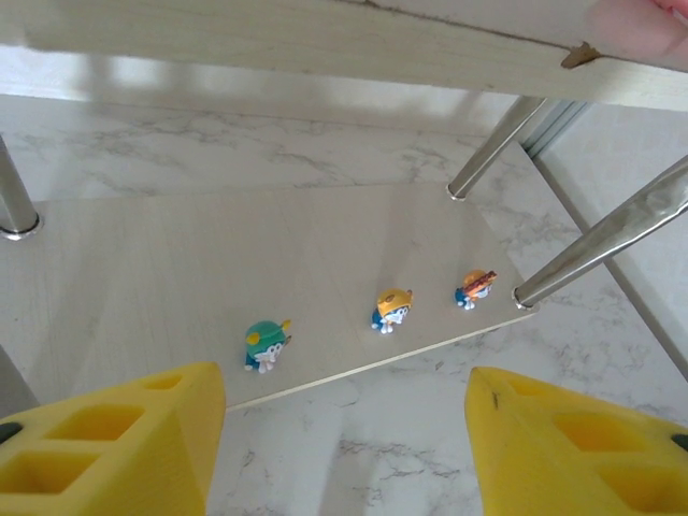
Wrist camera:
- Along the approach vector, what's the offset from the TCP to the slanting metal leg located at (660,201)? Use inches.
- 10.2 inches.
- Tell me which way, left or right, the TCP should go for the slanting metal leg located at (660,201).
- Right.
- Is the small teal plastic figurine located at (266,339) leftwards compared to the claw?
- Yes.
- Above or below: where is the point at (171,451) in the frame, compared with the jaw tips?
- Below.
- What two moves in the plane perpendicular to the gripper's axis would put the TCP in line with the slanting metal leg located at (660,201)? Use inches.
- Right by 10.2 inches, then down by 2.3 inches.
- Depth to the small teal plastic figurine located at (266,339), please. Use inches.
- 11.5 inches.
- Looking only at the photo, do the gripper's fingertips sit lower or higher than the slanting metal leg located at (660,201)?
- Lower.
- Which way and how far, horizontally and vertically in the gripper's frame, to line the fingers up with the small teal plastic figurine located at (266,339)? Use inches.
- Left by 2.2 inches, then down by 4.8 inches.
